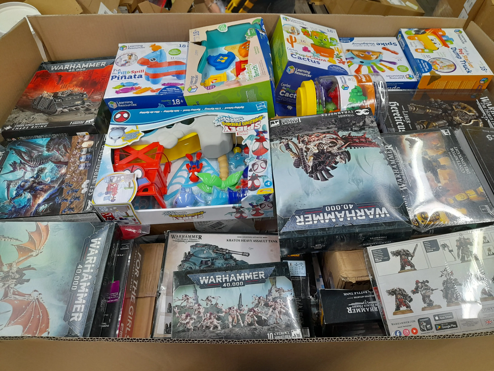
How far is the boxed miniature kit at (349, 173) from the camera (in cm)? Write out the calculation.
Opposite edges: (328, 113), (346, 250)
Real span ≈ 26.3 cm
Span in the image = √((346 − 328)² + (250 − 113)²) = 138 px
Focal length ≈ 360 px
Distance = focal length × real span / span in the image = 360 × 26.3 / 138 = 68.6 cm
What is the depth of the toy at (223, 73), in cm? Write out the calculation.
Opposite edges: (189, 30), (272, 116)
Real span ≈ 30.8 cm
Span in the image = √((272 − 189)² + (116 − 30)²) = 120 px
Distance = focal length × real span / span in the image = 360 × 30.8 / 120 = 92.4 cm
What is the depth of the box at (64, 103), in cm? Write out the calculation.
Opposite edges: (1, 127), (109, 119)
Real span ≈ 28.4 cm
Span in the image = √((109 − 1)² + (127 − 119)²) = 108 px
Distance = focal length × real span / span in the image = 360 × 28.4 / 108 = 94.7 cm
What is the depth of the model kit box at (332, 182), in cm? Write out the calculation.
Opposite edges: (331, 112), (347, 249)
Real span ≈ 26.2 cm
Span in the image = √((347 − 331)² + (249 − 112)²) = 138 px
Distance = focal length × real span / span in the image = 360 × 26.2 / 138 = 68.3 cm
